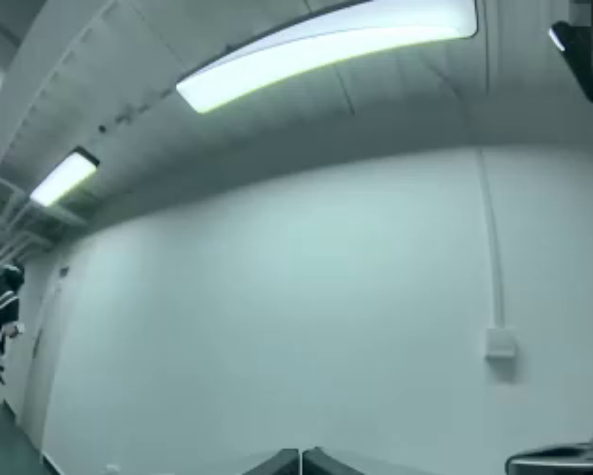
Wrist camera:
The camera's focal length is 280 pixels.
How much distance separates the camera from the spot at x=346, y=434? Use m. Return JSON.
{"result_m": 0.781}

Depth to the spot at x=122, y=72, please. Use m. Return JSON.
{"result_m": 1.518}

What distance separates the spot at x=391, y=226 from the camera? Use m. Return JSON.
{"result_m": 1.138}

Can you tell how far the spot at x=383, y=293 is from the camera? Use m. Return JSON.
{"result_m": 0.999}

Can you tell how far the spot at x=483, y=181 is from the camera? Use m. Return JSON.
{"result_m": 1.073}

is the spot at x=284, y=59 nearer to camera compared to the spot at x=40, y=318
Return JSON.
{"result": true}

